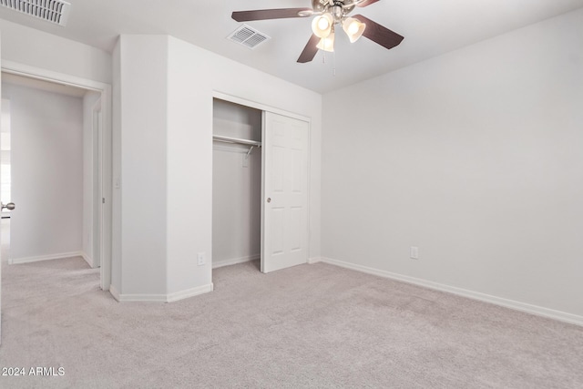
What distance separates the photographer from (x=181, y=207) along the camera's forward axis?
2.91 metres

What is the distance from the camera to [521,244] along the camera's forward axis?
2656 mm

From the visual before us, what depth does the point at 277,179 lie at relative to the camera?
12.7 ft

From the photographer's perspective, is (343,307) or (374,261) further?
(374,261)

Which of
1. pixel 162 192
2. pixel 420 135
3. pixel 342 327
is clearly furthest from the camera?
pixel 420 135

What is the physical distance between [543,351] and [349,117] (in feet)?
10.1

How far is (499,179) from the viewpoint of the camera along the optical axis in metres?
2.77

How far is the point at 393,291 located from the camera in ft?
10.2

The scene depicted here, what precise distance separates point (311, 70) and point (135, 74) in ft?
6.28

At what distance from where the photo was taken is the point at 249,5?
7.63 ft

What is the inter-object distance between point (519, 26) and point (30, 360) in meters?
4.51

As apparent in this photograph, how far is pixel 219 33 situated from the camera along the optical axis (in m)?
2.74

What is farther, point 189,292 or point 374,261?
point 374,261

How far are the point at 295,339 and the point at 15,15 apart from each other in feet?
11.2

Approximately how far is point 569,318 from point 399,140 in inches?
87.4

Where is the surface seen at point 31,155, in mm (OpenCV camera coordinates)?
(-3705, -558, 4172)

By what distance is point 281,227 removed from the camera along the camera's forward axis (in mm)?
3912

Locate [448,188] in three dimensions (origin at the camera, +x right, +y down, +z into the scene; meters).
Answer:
(1.67, -0.07, 3.11)

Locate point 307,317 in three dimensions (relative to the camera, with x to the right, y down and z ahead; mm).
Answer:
(134, 1031, 2455)

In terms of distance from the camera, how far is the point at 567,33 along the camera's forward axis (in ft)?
7.98

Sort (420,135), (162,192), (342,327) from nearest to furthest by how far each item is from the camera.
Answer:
1. (342,327)
2. (162,192)
3. (420,135)

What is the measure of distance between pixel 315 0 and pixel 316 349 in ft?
7.74

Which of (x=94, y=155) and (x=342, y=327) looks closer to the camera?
(x=342, y=327)
